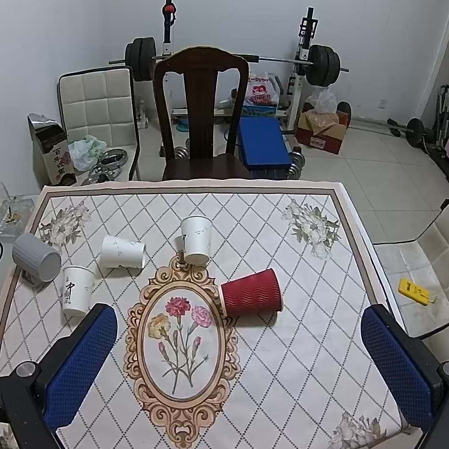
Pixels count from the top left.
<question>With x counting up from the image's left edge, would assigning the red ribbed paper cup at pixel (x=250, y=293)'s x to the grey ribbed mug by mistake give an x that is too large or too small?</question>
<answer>too large</answer>
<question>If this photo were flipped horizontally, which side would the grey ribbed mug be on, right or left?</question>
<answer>right</answer>
